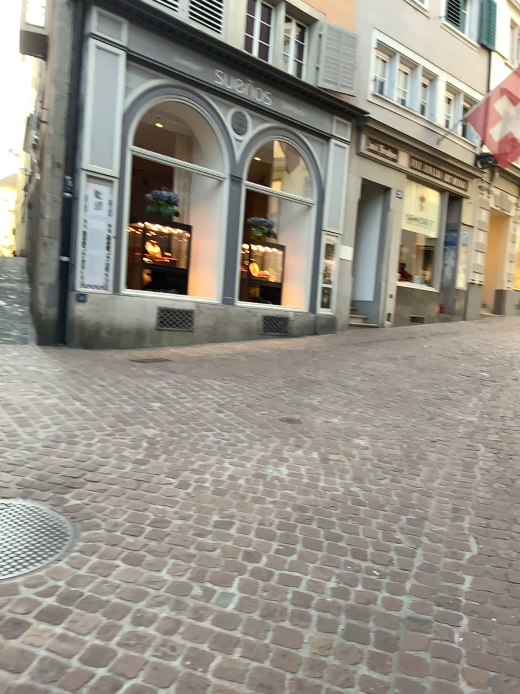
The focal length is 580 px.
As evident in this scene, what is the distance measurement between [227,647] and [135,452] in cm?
176

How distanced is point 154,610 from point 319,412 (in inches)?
116

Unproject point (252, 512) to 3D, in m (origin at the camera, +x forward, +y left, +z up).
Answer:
(2.89, 0.04, -0.86)

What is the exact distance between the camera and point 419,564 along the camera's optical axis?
256 centimetres

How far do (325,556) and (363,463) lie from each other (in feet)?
4.10

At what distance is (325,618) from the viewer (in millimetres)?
2111

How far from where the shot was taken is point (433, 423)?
485cm

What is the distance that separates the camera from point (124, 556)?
7.80 feet

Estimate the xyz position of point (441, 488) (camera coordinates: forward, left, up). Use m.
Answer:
(3.44, -1.08, -0.88)

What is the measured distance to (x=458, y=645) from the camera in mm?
2029

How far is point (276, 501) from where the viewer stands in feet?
9.98

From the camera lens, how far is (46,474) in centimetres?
306

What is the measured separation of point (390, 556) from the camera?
2611 mm

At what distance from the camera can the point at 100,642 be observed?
186 cm

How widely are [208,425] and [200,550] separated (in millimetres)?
1731

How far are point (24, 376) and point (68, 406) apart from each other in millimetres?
937

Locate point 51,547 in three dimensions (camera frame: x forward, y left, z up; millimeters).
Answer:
(2383, 851, -853)
